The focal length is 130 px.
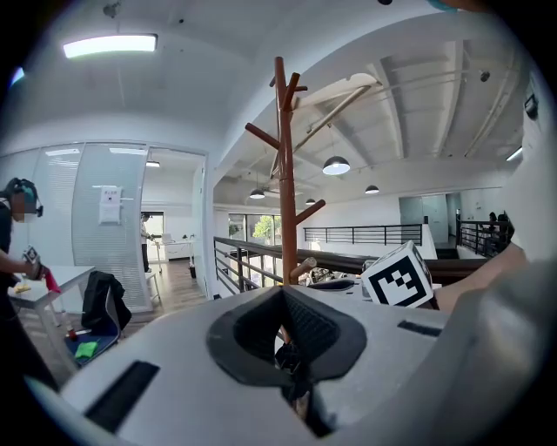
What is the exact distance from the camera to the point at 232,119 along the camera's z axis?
1.725m

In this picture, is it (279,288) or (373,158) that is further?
(373,158)

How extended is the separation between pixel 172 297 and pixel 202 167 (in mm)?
2422

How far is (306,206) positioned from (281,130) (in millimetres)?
6418

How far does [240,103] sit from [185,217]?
373.2 cm

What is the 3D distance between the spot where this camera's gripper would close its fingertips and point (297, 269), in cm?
13.3

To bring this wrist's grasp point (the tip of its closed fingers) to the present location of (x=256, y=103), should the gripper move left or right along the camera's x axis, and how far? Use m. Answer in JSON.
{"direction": "left", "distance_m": 0.257}

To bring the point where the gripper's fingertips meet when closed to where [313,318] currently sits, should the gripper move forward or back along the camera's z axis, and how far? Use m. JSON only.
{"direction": "back", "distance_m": 0.043}

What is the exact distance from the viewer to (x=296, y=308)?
8.2cm

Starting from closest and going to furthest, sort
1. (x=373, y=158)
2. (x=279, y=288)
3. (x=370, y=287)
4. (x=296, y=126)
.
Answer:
(x=279, y=288) < (x=370, y=287) < (x=296, y=126) < (x=373, y=158)

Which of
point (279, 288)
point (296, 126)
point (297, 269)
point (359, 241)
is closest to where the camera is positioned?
point (279, 288)

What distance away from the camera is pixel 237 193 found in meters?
4.984

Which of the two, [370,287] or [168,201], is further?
[168,201]

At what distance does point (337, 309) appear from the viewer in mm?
65

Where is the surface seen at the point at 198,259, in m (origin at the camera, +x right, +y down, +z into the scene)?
(-1.467, 0.668, 2.133)

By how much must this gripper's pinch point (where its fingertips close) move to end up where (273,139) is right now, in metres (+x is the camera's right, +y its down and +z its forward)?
(-0.021, -0.241, 0.159)

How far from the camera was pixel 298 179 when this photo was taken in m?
5.517

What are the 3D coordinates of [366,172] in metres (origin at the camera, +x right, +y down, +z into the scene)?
(3.808, -2.168, 4.917)

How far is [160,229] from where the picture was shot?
3462mm

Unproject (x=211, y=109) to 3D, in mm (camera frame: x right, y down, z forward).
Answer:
(-1266, -2130, 1850)

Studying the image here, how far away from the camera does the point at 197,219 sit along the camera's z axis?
6.759 ft

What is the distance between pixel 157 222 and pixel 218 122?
3701 mm

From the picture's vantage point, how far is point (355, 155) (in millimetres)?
3976

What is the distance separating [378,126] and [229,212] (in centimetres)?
570.6

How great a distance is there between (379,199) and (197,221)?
6.431 m

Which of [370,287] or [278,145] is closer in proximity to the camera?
[370,287]

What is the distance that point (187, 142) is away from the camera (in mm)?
1680
